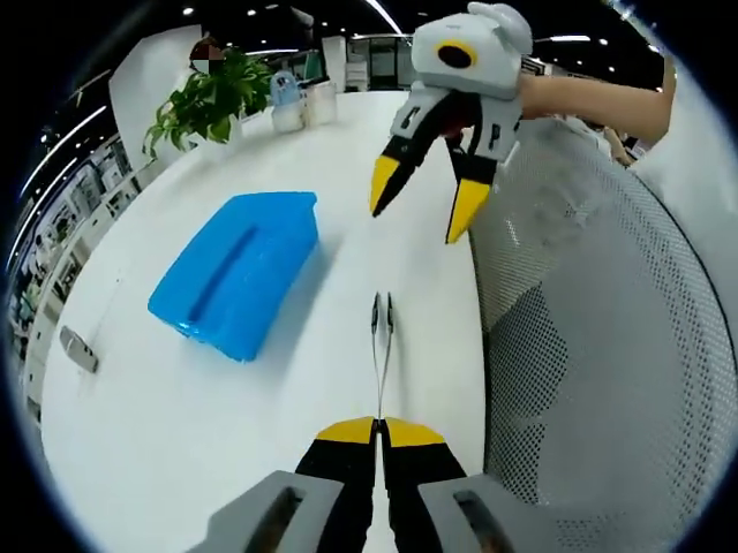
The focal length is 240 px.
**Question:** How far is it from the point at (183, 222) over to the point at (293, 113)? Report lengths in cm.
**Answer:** 44.1 cm

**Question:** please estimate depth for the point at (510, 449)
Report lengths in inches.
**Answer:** 5.0 in

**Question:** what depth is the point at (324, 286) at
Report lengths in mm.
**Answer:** 213 mm

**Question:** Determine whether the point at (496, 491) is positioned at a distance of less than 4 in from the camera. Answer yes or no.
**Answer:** yes

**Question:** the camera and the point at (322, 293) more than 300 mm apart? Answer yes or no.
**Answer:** no

